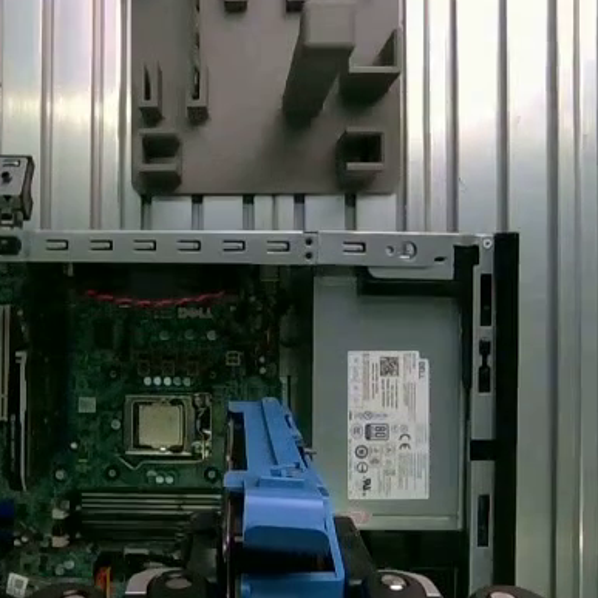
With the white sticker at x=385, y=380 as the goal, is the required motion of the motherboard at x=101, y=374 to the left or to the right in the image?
right
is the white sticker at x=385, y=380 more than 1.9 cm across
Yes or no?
yes
